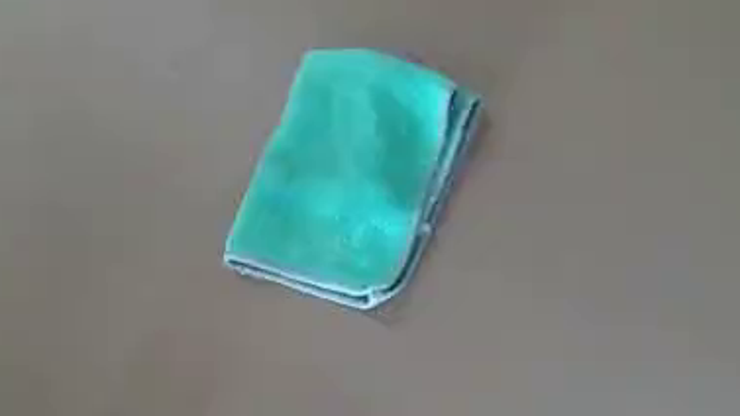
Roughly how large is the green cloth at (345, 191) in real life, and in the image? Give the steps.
True size ≈ 14.5 cm
Edge pixels: (306, 288), (400, 59)
Size in pixels = √((400 - 306)² + (288 - 59)²) = 248 px
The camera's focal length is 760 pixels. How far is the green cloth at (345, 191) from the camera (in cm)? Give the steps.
Depth = focal length · true size / size in pixels = 760 · 14.5 / 248 = 44.4 cm
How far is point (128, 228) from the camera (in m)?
0.499
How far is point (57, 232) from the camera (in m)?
0.517
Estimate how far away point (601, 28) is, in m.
0.445
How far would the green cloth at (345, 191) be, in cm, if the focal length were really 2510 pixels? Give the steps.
Depth = focal length · true size / size in pixels = 2510 · 14.5 / 248 = 146.8 cm
